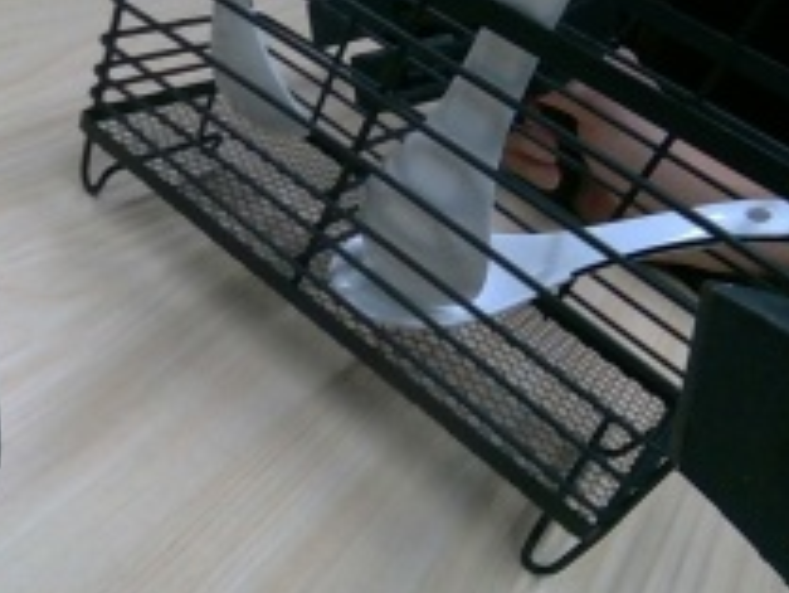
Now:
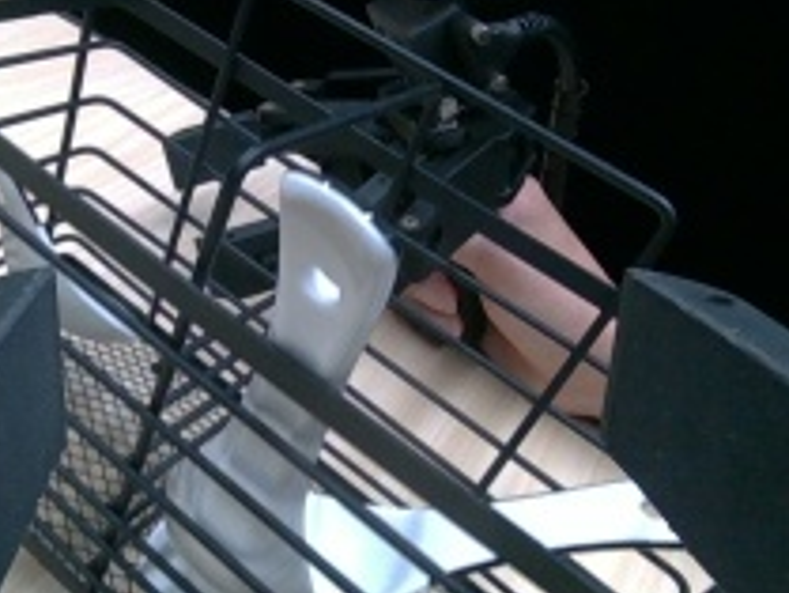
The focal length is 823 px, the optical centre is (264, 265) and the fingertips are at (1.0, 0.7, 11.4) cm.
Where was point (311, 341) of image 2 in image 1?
out of view
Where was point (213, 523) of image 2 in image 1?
[422, 188]
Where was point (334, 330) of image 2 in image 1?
out of view
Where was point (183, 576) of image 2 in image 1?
[374, 268]
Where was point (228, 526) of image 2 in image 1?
[436, 185]
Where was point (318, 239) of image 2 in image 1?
out of view
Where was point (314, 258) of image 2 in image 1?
out of view
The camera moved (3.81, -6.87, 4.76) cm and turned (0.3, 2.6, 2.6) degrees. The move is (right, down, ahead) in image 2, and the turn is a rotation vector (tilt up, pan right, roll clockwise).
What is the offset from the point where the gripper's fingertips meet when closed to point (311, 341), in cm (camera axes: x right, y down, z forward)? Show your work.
Same point in image 1: out of view, so can't triangulate
Depth ≈ 12.1 cm
Right of the camera = (x - centre x) · depth / focal length = (311 - 264) · 12.1 / 823 = 0.7 cm
Down from the camera = (y - centre y) · depth / focal length = (341 - 265) · 12.1 / 823 = 1.1 cm
From the fingertips = (right, down, depth) - fingertips = (0.7, 1.1, 12.1) - (1.0, 0.7, 11.4) = (-0.3, 0.4, 0.7) cm
Between the fingers? maybe
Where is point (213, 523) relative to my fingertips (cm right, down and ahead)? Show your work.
Same point in image 1: (422, 188)
Lens distortion: small
Corrected for the turn = (422, 188) rotated by (-0.3, -2.6, -2.6) degrees = (380, 187)
Shift in y = 187 - 523 = -336 px
Pixels from centre = 187 - 265 = -78 px
Depth = (focal length · move down - pixels from centre · move ahead) / shift = (823 · (-6.87) - (-78) · 4.76) / (-336) = (-5654.01 - (-371.28)) / (-336) = -5282.73 / (-336) = 15.7 cm
Right of the camera = (x - centre x) · depth / focal length = (213 - 264) · 15.7 / 823 = -1.0 cm
Down from the camera = (y - centre y) · depth / focal length = (523 - 265) · 15.7 / 823 = 4.9 cm
From the fingertips = (right, down, depth) - fingertips = (-1.0, 4.9, 15.7) - (1.0, 0.7, 11.4) = (-2.0, 4.2, 4.3) cm
Between the fingers? no
